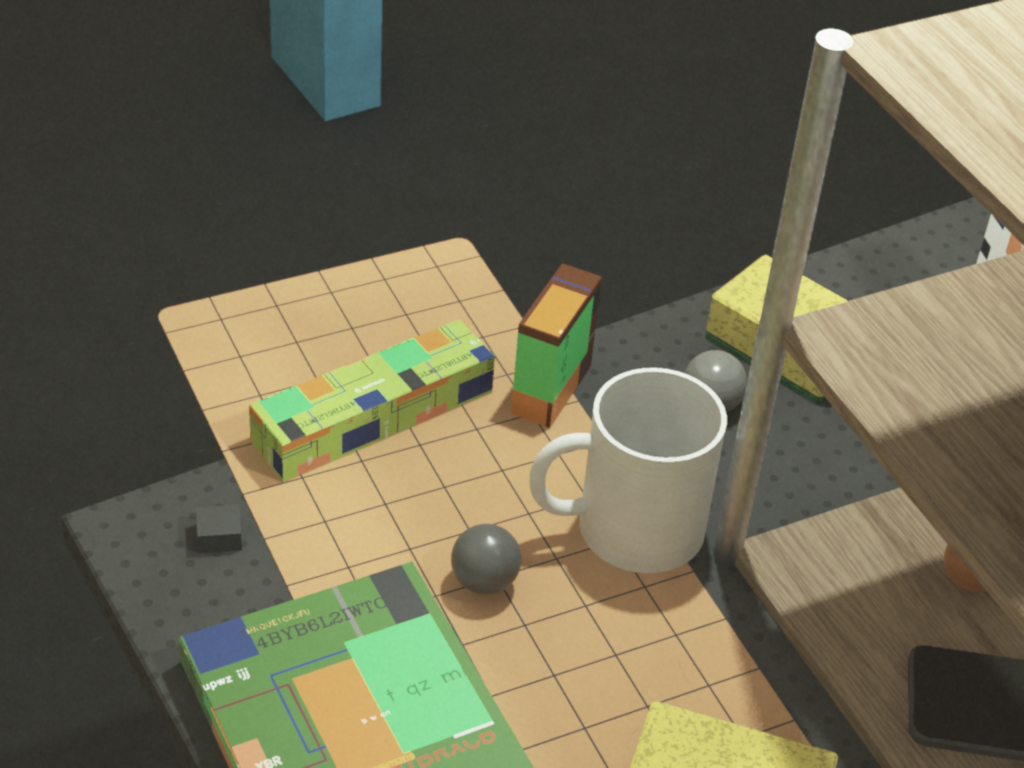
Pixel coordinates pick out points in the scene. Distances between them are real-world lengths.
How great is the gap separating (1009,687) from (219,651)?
0.457 meters

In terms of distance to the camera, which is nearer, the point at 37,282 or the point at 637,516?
the point at 637,516

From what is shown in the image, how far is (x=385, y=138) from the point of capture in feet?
8.605

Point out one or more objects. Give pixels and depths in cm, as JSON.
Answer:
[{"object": "mug", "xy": [637, 489], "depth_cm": 113.9}]

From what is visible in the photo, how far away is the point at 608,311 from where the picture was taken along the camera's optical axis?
2.391m

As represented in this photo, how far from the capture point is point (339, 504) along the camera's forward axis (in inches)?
47.79

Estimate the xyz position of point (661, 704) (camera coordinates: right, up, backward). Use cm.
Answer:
(8.4, -18.0, -108.2)

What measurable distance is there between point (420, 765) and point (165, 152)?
1.660m

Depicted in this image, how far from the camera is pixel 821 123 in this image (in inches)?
38.08

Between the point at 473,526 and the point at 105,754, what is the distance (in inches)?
33.40

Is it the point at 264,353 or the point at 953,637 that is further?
the point at 264,353

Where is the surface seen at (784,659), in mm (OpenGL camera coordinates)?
(162, -164, -1146)

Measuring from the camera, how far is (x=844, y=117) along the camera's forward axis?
272.6 cm

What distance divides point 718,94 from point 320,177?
0.600 meters

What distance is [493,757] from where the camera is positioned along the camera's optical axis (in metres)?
1.054

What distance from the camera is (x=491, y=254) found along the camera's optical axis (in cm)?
245.7

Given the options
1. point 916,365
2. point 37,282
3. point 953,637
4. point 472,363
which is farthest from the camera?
point 37,282

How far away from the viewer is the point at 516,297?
239.9 centimetres
